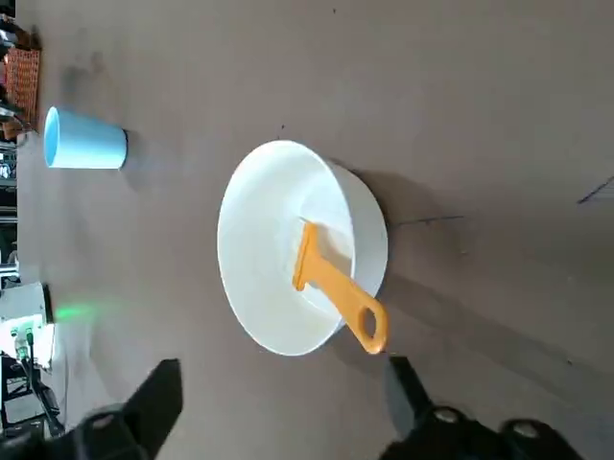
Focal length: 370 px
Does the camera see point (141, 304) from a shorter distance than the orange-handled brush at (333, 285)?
no
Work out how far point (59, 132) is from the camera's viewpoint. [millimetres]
Estimated at 453 mm.
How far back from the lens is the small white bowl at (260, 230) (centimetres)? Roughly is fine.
It's about 25 cm away.
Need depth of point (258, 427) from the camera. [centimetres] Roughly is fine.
Looks like 30 cm.
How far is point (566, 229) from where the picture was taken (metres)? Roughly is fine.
I'd estimate 0.15 m.
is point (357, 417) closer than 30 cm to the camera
yes
